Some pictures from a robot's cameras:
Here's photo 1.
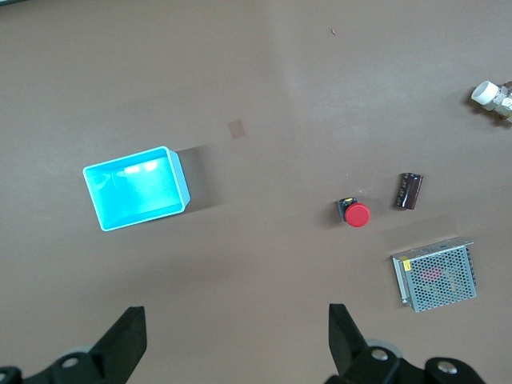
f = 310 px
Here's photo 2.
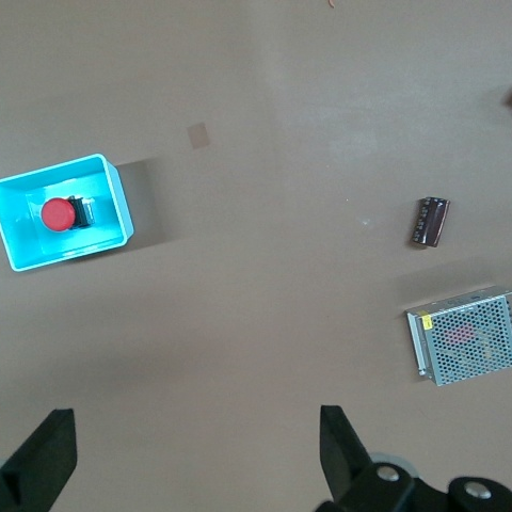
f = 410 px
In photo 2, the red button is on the left.
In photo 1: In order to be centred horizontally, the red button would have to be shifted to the left.
